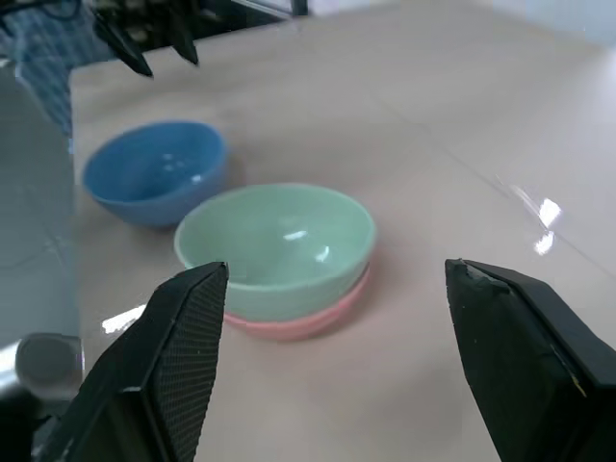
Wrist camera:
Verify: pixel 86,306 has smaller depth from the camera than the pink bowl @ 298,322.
nope
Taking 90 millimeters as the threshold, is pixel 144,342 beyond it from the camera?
nope
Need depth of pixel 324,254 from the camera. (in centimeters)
31.2 centimeters
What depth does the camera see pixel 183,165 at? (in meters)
0.400 meters
